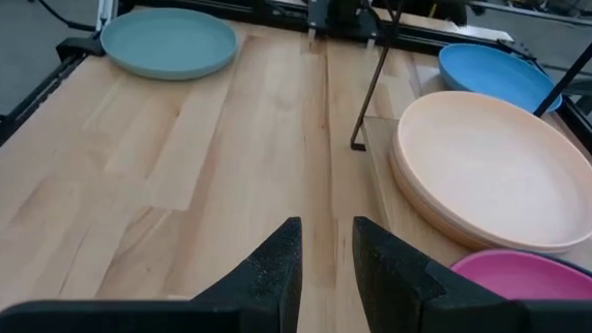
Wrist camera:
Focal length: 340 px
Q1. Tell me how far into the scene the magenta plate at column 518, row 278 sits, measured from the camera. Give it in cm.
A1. 23.7 cm.

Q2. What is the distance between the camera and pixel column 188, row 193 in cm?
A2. 32.3 cm.

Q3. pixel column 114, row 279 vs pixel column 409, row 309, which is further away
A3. Pixel column 114, row 279.

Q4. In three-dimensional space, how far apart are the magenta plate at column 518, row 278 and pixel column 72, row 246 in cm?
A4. 34.3 cm.

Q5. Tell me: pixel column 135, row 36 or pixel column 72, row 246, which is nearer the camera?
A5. Pixel column 72, row 246.

